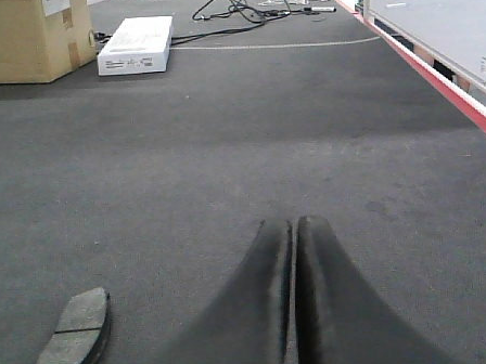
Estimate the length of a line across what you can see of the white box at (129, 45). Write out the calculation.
True span ≈ 14.3 cm
Edge pixels: (104, 47), (169, 43)
Span in pixels = √((169 − 104)² + (47 − 43)²) = 65 px
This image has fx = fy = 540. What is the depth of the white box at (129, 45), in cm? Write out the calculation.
Depth = focal length × true span ÷ span in pixels = 540 × 14.3 ÷ 65 = 118.8 cm
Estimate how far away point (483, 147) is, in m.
0.70
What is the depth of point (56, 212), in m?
0.57
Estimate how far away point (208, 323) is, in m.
0.08
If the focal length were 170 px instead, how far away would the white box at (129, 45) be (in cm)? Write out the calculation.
Depth = focal length × true span ÷ span in pixels = 170 × 14.3 ÷ 65 = 37.4 cm
